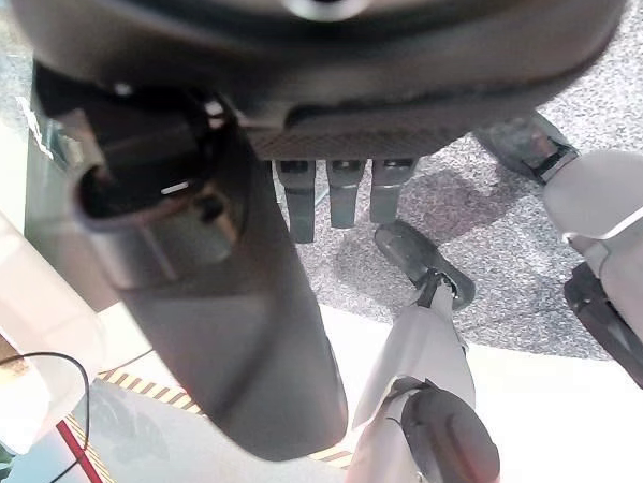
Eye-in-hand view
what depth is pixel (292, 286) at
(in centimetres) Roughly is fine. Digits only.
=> 8
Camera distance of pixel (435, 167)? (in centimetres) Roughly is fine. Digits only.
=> 60
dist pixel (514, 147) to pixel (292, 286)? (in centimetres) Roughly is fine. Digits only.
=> 55
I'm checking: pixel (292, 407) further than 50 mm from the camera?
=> Yep
